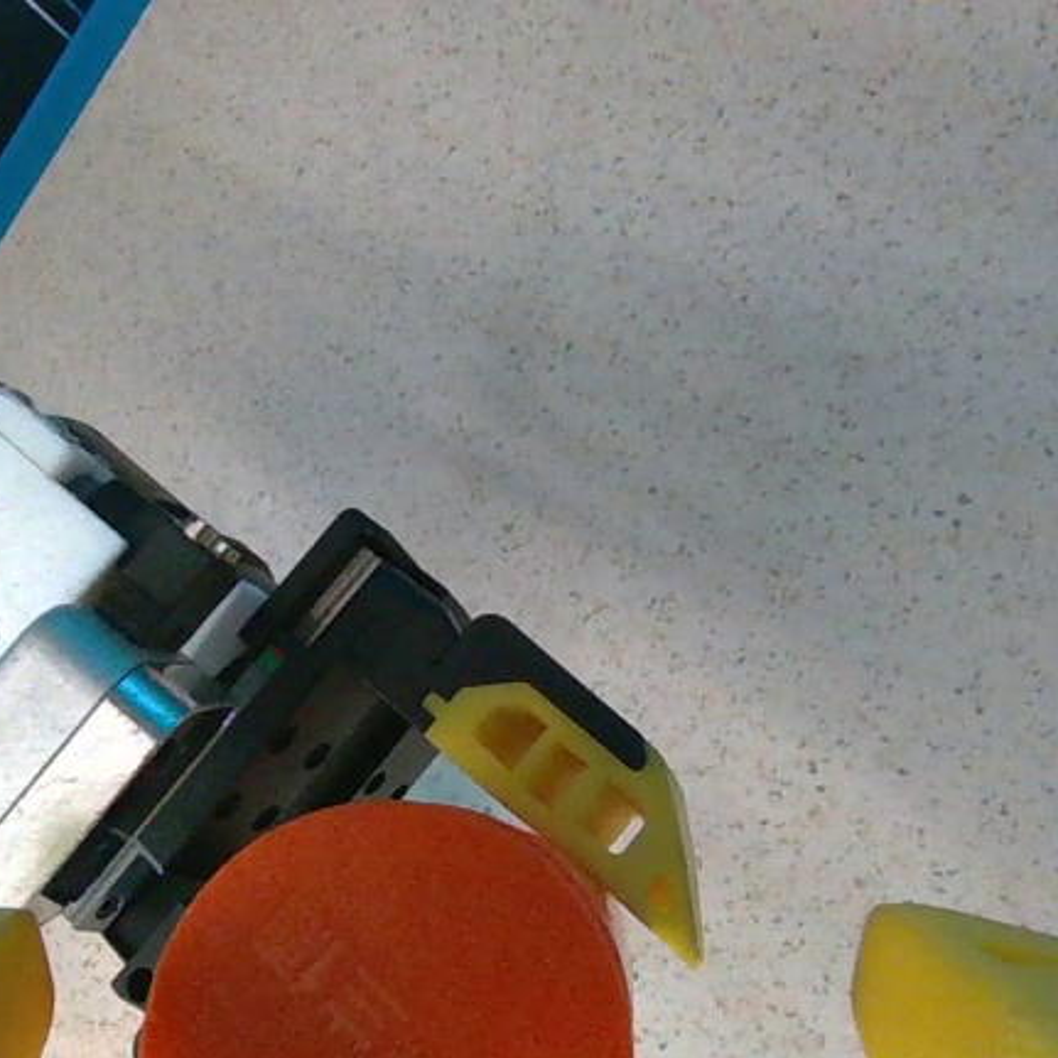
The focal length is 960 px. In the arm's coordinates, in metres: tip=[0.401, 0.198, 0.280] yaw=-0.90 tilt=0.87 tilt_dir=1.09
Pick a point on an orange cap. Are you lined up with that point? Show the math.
Orange cap: pixel (386, 995)
Where the gripper would land if it went straight down: (459, 954)
Gap right in the picture ≈ -0.007 m
Gap up in the picture ≈ -0.004 m
Picture right, in the arm's axes = (cos(yaw), sin(yaw)) = (cos(-0.90), sin(-0.90)) = (0.622, -0.783)
Picture up, in the arm's axes = (-sin(yaw), cos(yaw)) = (0.783, 0.622)
Move = gap right · picture right + gap up · picture up = -0.007 · (0.622, -0.783) + (-0.004) · (0.783, 0.622) = (-0.007, 0.003) m
Goal = tip + move = (0.401, 0.198) + (-0.007, 0.003) = (0.394, 0.201) m
Length of the move = √((-0.007)² + 0.003²) = 0.008 m
Lined up (within 0.02 m)? 0.008 < 0.02, so yes
